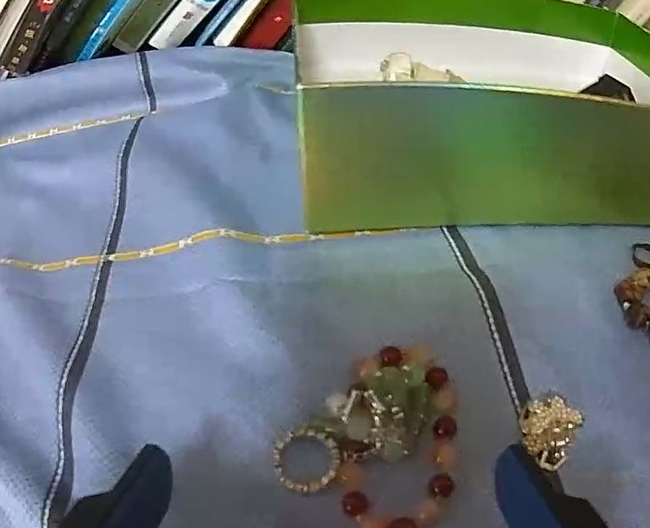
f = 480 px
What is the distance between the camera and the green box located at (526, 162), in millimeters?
193 mm

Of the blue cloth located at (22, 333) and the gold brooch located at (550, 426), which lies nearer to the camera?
the gold brooch

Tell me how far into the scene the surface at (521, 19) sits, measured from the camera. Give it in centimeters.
33 cm

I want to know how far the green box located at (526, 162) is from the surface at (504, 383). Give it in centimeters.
10 cm

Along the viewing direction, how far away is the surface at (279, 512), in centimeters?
13 cm

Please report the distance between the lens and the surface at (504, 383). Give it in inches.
6 in

